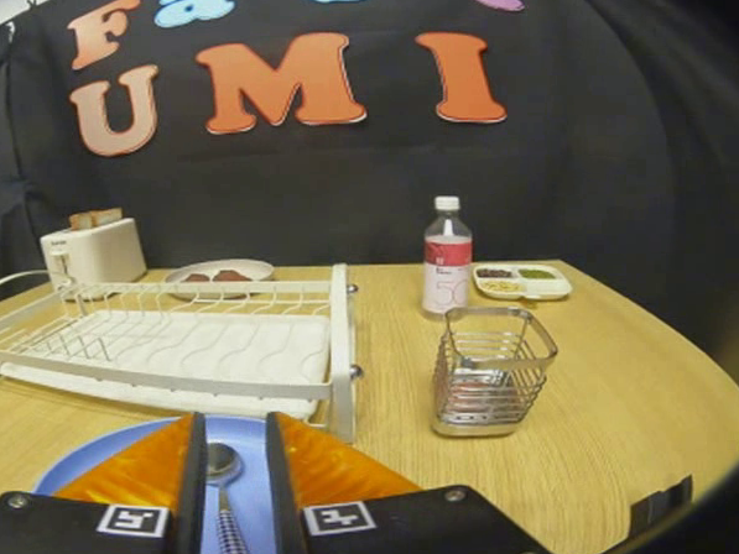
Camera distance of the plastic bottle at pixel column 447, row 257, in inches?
The depth is 19.7 inches.

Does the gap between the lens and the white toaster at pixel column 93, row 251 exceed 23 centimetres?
yes

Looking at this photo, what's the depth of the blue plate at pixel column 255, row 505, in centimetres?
20.8 centimetres or so.

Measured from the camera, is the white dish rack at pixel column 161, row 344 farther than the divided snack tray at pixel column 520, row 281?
no

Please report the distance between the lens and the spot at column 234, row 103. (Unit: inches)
About 28.7 inches.

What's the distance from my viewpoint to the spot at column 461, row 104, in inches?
The spot at column 461, row 104 sits about 29.1 inches away.

